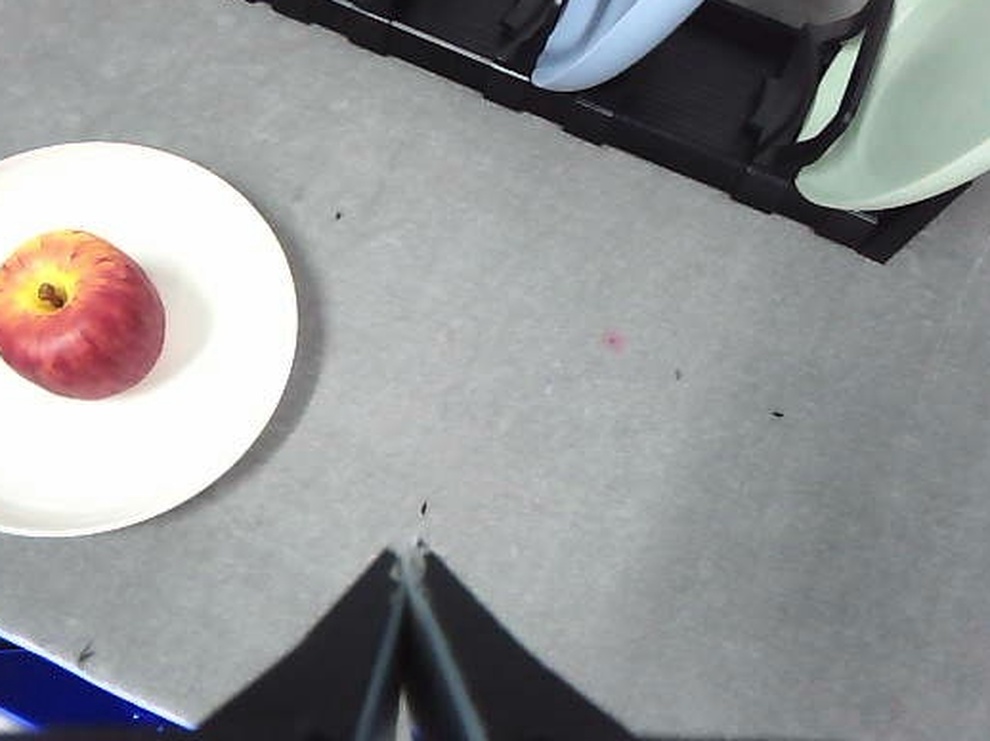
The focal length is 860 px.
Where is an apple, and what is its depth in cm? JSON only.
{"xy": [71, 304], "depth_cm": 35.9}
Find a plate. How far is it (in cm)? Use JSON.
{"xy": [12, 457], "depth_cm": 39.3}
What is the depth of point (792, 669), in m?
0.393
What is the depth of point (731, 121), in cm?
48.8
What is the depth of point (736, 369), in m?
0.441
